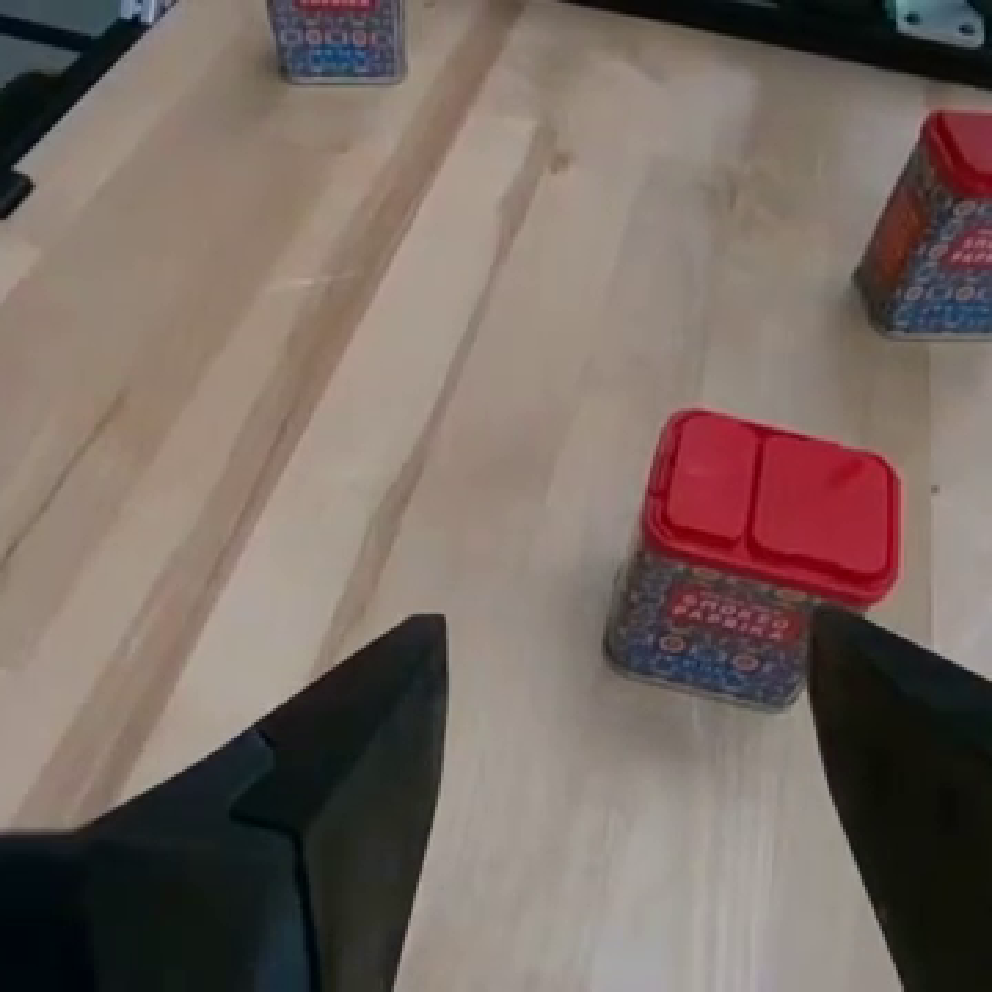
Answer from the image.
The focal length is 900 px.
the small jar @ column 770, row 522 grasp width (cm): 6
